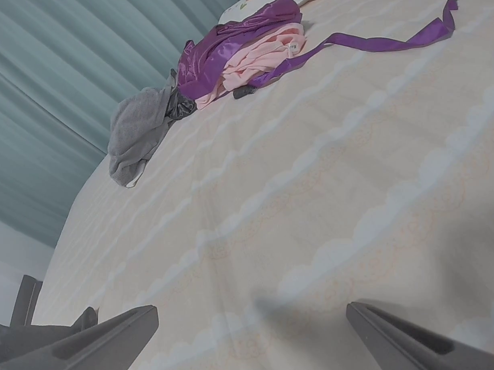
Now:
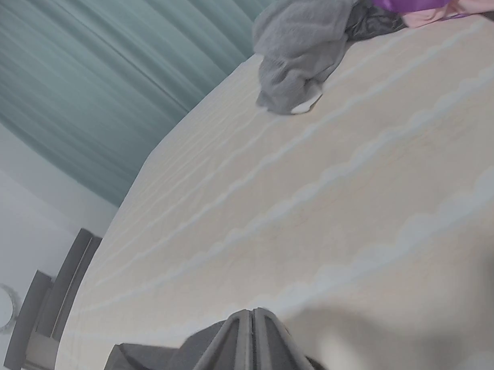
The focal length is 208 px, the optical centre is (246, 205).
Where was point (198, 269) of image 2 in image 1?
[84, 284]
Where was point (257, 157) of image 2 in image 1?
[111, 217]
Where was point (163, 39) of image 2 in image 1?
[78, 90]
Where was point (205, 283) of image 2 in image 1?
[85, 290]
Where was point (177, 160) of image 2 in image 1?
[87, 210]
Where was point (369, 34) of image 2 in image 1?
[179, 117]
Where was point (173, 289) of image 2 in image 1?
[76, 298]
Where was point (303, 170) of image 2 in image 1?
[118, 228]
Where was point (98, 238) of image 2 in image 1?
[40, 282]
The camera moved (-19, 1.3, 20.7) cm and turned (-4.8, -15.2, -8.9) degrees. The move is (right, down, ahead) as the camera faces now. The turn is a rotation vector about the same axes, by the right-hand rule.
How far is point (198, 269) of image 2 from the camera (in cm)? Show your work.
Match in image 1: (84, 284)
Lens distortion: too large to triangulate
Depth by eye ≈ 21.7 cm
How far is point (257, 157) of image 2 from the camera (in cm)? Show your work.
Match in image 1: (111, 217)
Lens distortion: too large to triangulate
Depth by eye ≈ 26.1 cm
